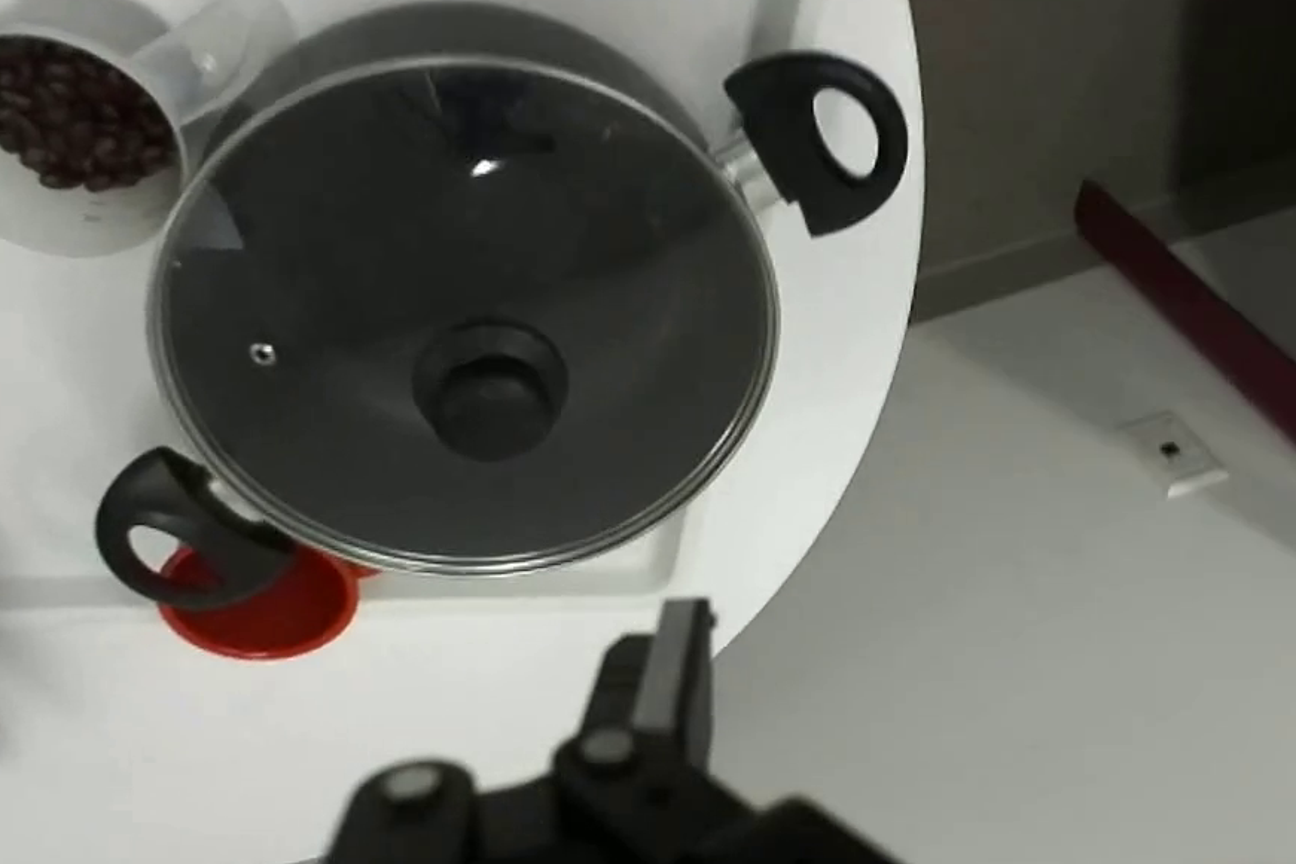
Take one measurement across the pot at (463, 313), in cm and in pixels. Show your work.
True span ≈ 23.7 cm
Edges: (152, 280), (772, 369)
Span in pixels = √((772 − 152)² + (369 − 280)²) = 626 px
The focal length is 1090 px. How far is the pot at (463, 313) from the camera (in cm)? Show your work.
Depth = focal length × true span / span in pixels = 1090 × 23.7 / 626 = 41.3 cm
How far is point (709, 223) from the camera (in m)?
0.43
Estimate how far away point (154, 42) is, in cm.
37.3
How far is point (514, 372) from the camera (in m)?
0.41
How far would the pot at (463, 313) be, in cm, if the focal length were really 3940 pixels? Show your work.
Depth = focal length × true span / span in pixels = 3940 × 23.7 / 626 = 149.2 cm
